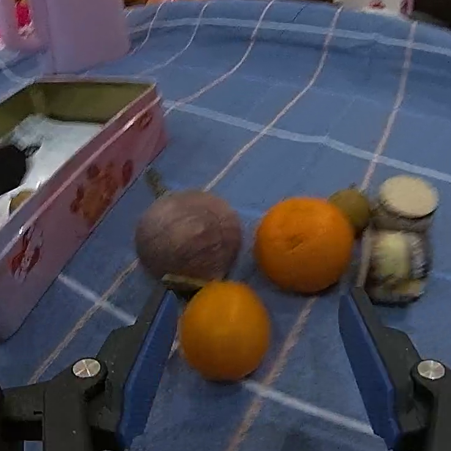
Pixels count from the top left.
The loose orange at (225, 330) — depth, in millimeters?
That's 131 millimeters.
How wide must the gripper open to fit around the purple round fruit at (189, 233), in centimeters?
Close to 5 centimeters.
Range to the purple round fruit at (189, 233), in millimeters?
Roughly 152 millimeters.
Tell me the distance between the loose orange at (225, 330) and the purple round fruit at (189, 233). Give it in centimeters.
About 4 centimeters, straight-line.
